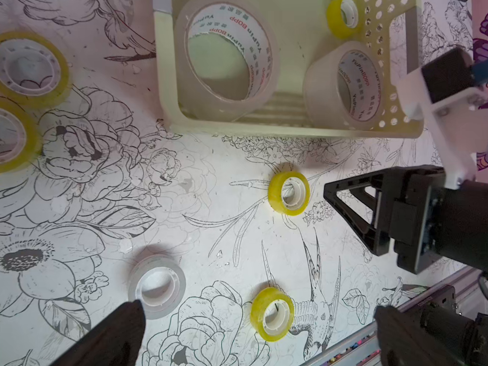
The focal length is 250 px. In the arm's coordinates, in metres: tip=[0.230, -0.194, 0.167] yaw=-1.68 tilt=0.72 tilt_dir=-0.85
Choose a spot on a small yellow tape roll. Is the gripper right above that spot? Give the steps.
Small yellow tape roll: pixel (272, 305)
Where the gripper would land: (172, 241)
Offset right in the picture ≈ 0.113 m
Offset up in the picture ≈ -0.082 m
Picture right, in the arm's axes = (cos(yaw), sin(yaw)) = (cos(-1.68), sin(-1.68)) = (-0.109, -0.994)
Picture up, in the arm's axes = (-sin(yaw), cos(yaw)) = (0.994, -0.109)
Move = offset right × picture right + offset up × picture up = 0.113 × (-0.109, -0.994) + (-0.082) × (0.994, -0.109) = (-0.094, -0.103) m
Goal = tip + move = (0.230, -0.194) + (-0.094, -0.103) = (0.136, -0.297) m
Distance to move = √((-0.094)² + (-0.103)²) = 0.139 m
Lined up (within 0.02 m)? 0.139 ≥ 0.02, so no
